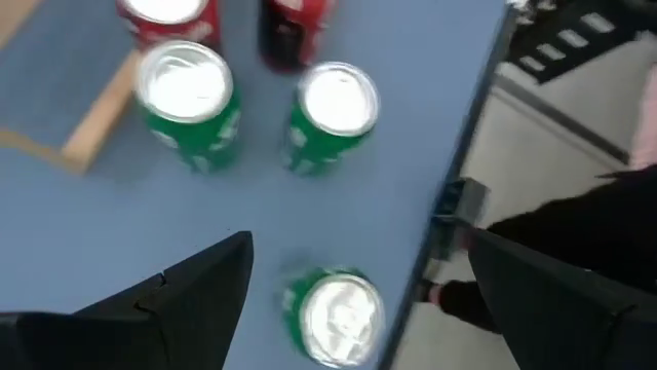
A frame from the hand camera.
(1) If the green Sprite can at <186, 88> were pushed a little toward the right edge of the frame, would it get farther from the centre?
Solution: No.
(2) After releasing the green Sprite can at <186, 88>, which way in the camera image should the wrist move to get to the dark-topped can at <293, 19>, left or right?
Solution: Right.
